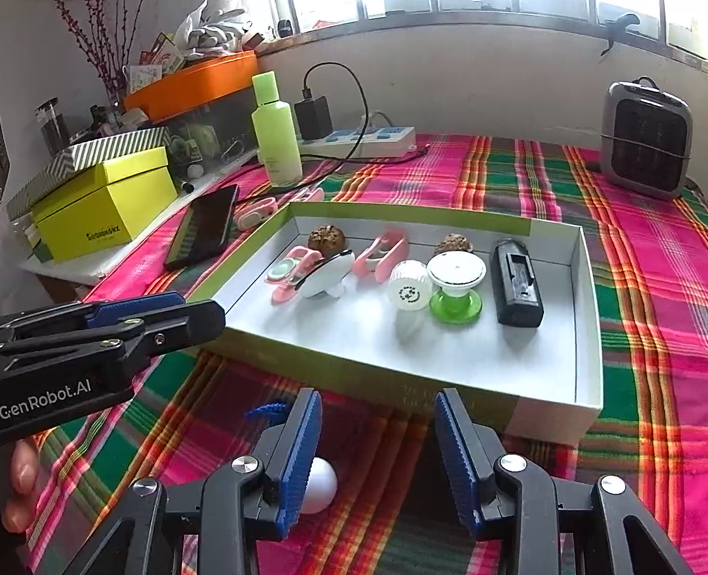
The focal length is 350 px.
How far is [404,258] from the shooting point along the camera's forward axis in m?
0.25

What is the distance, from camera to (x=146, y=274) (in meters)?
0.34

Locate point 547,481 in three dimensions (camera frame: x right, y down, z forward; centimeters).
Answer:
(4.5, 4.5, 6.2)

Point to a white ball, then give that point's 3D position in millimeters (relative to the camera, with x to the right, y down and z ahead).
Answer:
[320,482], at (-14, 79, 124)

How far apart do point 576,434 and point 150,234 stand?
0.51 meters

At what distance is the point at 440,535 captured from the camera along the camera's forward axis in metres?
0.11

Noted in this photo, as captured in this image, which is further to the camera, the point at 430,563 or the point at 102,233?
the point at 102,233

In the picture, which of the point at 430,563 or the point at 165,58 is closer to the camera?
the point at 430,563

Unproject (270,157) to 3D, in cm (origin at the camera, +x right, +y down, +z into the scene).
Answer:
(-10.8, -16.7, 41.1)

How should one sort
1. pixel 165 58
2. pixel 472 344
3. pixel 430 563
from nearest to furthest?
pixel 430 563
pixel 472 344
pixel 165 58

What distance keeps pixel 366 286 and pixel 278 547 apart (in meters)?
0.17

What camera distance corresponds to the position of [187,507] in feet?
0.20

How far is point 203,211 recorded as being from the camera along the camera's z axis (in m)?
0.40

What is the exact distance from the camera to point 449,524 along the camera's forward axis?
4.56 inches

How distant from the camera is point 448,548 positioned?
0.11 m

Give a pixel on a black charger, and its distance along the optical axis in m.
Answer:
[515, 284], 0.188 m

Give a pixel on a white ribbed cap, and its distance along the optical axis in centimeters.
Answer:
[408,285], 20.2 centimeters

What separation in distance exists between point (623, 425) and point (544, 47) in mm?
578

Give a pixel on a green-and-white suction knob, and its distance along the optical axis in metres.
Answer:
(455, 284), 0.182 metres

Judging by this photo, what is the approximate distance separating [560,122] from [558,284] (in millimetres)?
447

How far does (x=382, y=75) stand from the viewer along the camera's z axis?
0.55 m
